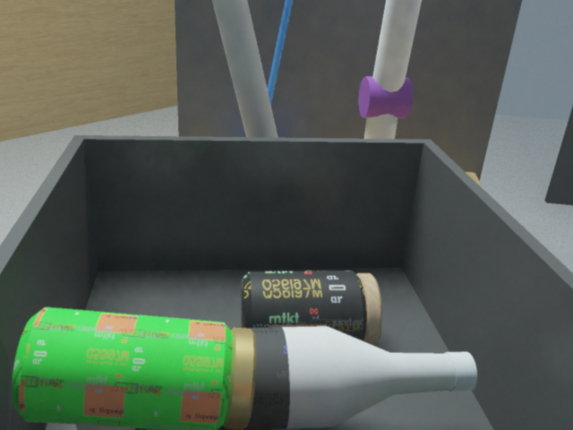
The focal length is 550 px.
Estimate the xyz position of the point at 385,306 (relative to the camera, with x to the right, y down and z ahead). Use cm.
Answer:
(11.2, 10.4, 63.0)

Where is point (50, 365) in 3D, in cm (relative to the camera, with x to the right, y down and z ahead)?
(-13.4, 8.6, 30.9)

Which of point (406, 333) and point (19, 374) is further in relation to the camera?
point (406, 333)

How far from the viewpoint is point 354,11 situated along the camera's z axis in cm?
92.9

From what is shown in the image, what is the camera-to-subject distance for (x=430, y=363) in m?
0.437

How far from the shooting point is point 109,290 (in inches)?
24.55

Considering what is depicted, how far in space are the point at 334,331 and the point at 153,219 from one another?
29.3 centimetres

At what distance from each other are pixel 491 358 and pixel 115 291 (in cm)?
39.9

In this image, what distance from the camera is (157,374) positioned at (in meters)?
0.319

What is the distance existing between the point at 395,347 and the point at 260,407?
0.714 ft

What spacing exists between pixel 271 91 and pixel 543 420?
2.254ft

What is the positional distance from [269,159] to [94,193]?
199 millimetres

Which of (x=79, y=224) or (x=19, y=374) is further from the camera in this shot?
(x=79, y=224)

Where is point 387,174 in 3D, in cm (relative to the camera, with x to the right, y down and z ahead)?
(11.7, -4.7, 64.6)

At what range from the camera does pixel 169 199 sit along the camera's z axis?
2.055ft

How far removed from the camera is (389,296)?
2.133 ft

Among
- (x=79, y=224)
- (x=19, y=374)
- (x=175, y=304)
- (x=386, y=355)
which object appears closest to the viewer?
(x=19, y=374)

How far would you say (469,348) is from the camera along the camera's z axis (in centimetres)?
52.4

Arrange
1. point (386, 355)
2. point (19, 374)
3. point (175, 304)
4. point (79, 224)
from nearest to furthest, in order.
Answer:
point (19, 374)
point (386, 355)
point (79, 224)
point (175, 304)

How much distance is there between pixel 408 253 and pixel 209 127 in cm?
51.6

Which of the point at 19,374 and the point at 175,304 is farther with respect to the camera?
the point at 175,304

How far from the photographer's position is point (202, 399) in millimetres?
323

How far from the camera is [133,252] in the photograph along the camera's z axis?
0.652 meters
